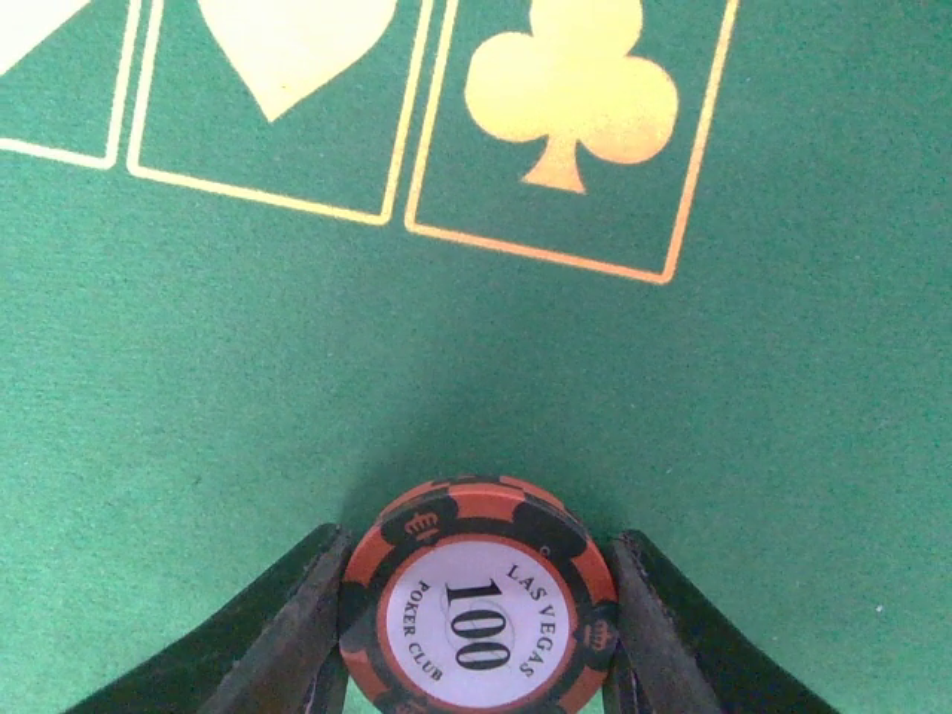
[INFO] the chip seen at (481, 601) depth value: 8.0 cm
